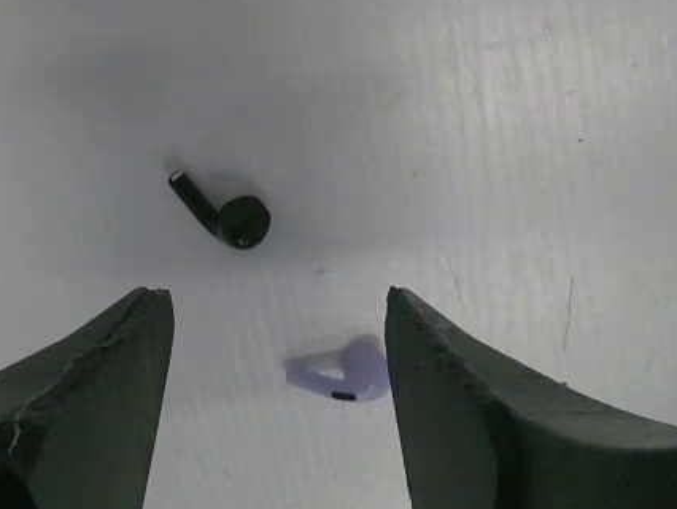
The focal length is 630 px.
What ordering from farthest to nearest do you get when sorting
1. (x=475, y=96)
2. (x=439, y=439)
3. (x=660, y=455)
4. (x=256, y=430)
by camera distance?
(x=256, y=430) → (x=475, y=96) → (x=439, y=439) → (x=660, y=455)

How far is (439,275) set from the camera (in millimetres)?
196

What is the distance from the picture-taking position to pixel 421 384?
11.2 cm

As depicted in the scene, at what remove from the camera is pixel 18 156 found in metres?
0.181

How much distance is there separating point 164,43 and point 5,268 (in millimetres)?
90

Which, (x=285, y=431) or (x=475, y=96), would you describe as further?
(x=285, y=431)

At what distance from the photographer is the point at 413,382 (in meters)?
0.118

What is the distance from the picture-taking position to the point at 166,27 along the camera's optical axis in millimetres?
170

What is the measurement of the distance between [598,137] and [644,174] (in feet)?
0.058

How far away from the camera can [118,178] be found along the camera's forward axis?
7.23 inches

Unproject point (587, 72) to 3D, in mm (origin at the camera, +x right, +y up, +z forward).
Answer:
(68, 50, 177)

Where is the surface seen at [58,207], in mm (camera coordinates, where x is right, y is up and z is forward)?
(-87, 15, 186)

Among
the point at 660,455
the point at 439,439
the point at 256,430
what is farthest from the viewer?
the point at 256,430

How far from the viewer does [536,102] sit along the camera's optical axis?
179 mm

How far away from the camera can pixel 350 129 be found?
7.10 inches

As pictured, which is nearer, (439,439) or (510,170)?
(439,439)

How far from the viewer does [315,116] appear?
17.9cm

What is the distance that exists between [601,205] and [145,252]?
0.138 metres

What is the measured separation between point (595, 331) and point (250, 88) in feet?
0.424

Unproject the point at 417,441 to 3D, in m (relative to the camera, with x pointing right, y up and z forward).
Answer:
(0.014, -0.034, 0.116)

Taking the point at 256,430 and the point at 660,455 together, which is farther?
the point at 256,430

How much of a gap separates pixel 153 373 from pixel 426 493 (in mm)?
60

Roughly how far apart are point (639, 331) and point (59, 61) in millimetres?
194
